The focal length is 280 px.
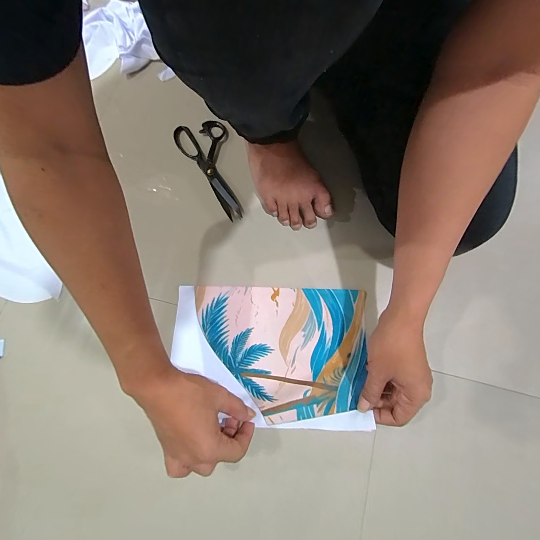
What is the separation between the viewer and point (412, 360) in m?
0.31

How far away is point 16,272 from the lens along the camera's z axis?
1.519ft

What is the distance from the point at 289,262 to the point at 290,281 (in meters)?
0.03

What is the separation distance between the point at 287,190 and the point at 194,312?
24.7cm

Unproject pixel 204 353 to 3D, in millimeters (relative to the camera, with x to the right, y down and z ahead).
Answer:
(-98, 126, 415)

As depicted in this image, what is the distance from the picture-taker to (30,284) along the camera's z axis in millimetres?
454

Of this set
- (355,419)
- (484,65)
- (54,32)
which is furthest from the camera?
(355,419)

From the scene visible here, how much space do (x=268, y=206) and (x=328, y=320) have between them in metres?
0.21

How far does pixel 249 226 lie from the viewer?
0.47 m

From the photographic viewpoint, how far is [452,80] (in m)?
0.25

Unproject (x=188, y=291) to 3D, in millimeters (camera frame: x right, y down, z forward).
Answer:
(-130, 34, 441)

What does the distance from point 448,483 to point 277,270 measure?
0.39m

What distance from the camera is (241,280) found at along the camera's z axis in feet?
1.45

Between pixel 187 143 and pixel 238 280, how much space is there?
0.962 ft

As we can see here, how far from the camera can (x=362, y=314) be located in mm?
429

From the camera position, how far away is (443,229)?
0.28 meters

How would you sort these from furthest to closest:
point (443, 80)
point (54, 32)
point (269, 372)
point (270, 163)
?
point (270, 163), point (269, 372), point (443, 80), point (54, 32)

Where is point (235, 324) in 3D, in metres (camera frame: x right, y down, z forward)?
(-0.054, 0.085, 0.430)

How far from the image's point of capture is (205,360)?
41.1 cm

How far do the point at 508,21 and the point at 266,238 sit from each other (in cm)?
34.7

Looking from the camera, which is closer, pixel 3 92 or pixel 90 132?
pixel 3 92

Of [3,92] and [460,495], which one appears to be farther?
[460,495]

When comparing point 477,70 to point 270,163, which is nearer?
point 477,70
